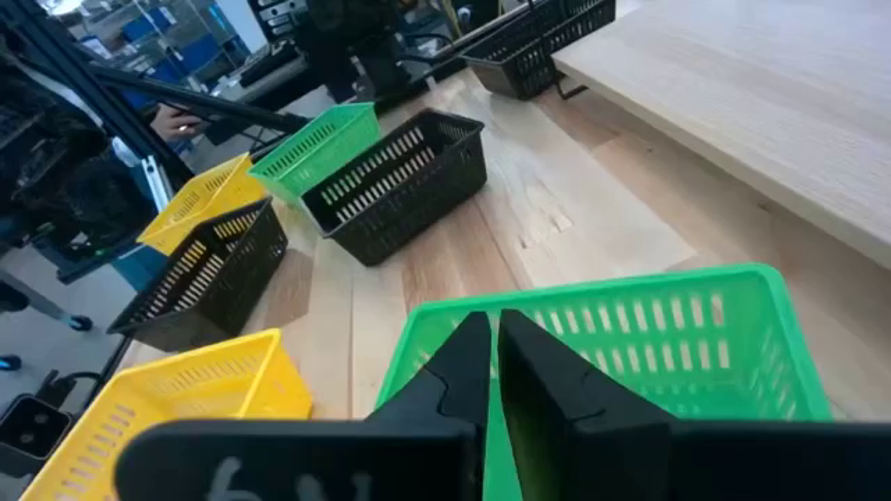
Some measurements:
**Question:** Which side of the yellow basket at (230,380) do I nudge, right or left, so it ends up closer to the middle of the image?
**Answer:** Left

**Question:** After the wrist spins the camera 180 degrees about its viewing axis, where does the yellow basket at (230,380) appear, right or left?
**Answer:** Right

